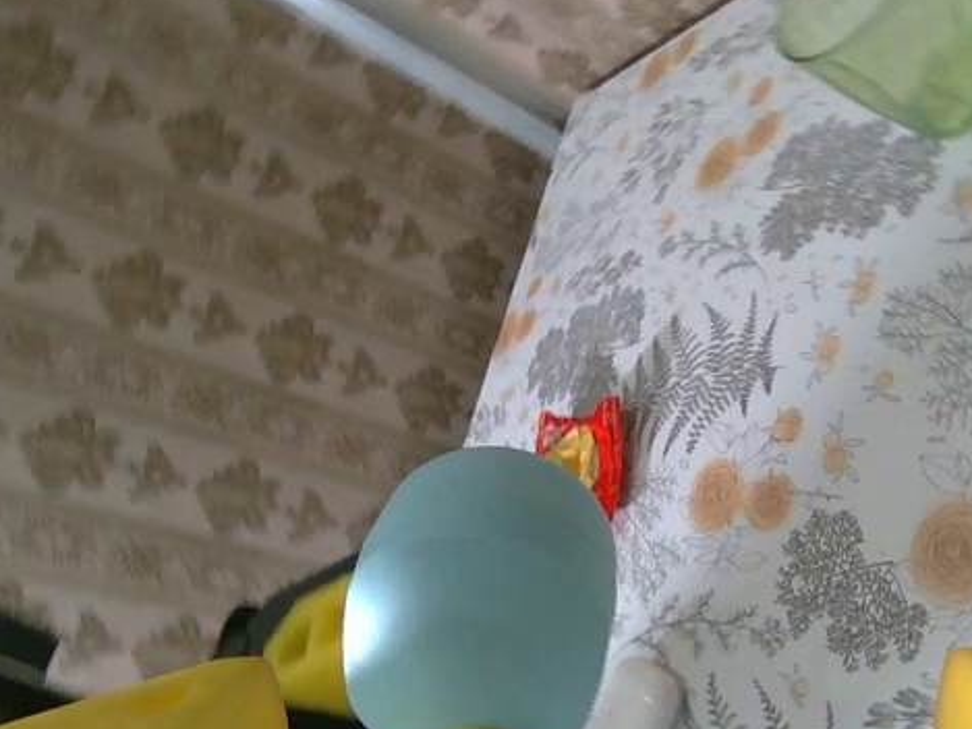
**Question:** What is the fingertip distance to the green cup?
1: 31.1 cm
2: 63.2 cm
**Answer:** 1

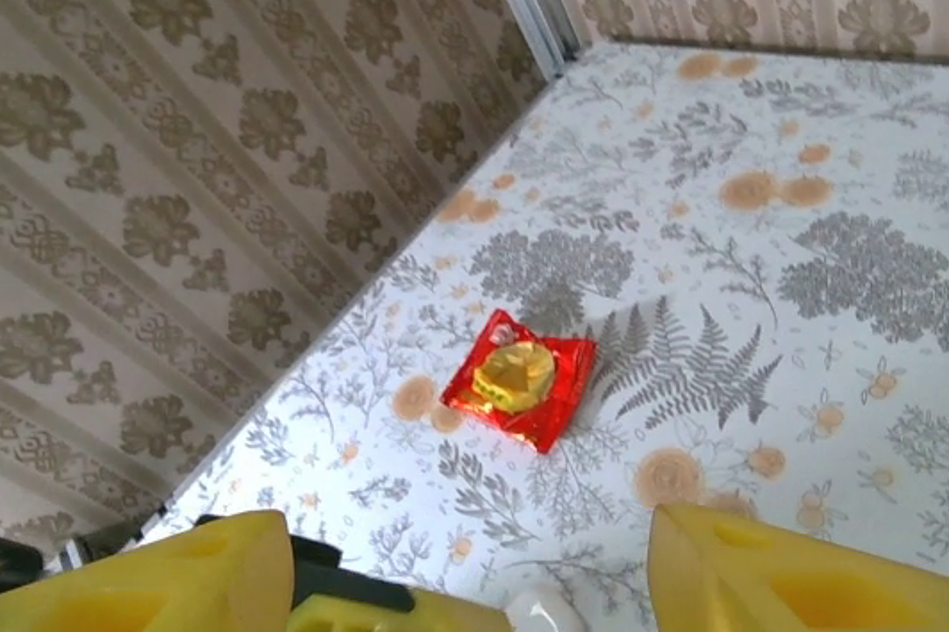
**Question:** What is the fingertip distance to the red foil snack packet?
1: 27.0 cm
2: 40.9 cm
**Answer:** 2

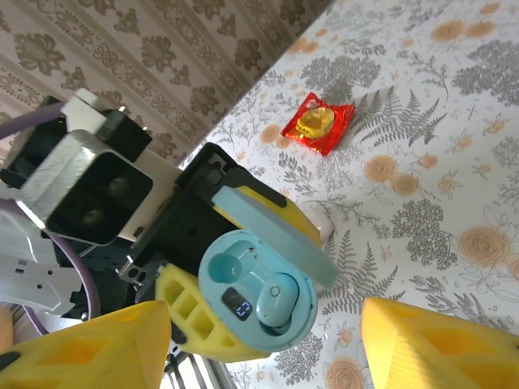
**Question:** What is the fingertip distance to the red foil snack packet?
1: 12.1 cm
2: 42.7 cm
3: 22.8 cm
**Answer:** 2

